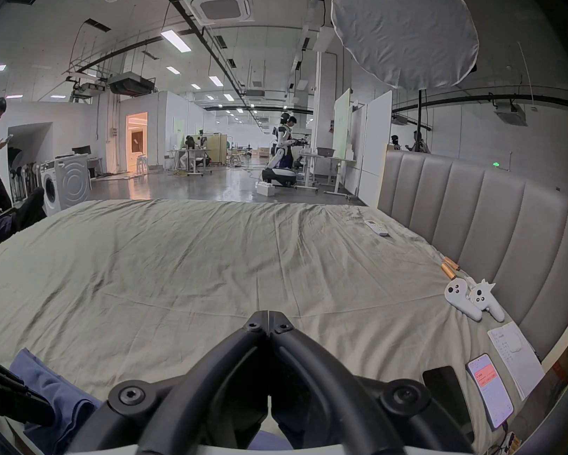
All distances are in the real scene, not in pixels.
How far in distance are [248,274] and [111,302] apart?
0.31m

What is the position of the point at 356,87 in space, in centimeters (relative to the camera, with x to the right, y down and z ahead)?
(246.6, -456.0, 520.8)

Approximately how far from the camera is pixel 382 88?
524.7 centimetres

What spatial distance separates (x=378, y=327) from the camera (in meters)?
0.32

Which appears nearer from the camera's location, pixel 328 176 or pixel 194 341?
pixel 194 341

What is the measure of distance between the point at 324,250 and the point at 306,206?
0.45 m

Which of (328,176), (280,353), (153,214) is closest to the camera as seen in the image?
(280,353)

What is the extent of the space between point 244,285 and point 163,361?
22.8cm

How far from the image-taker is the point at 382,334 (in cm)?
29.9

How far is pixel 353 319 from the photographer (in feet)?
1.10

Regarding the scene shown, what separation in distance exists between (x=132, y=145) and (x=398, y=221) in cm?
840.9

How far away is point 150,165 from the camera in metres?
5.82

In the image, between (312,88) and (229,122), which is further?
(229,122)

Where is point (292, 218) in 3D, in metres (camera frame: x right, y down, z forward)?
(0.035, -0.036, 0.825)

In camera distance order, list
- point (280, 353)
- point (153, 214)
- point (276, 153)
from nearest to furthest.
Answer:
point (280, 353) < point (153, 214) < point (276, 153)

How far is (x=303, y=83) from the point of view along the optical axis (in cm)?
590.2

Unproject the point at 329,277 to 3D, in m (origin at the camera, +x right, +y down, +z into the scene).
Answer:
(0.109, 0.119, 0.461)

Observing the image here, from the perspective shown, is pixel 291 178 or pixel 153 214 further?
pixel 291 178

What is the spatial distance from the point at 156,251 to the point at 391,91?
2984 mm

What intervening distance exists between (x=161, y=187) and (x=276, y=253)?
14.310 ft

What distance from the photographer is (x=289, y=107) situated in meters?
6.62

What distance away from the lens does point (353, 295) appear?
0.40 metres

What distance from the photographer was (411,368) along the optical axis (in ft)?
0.73
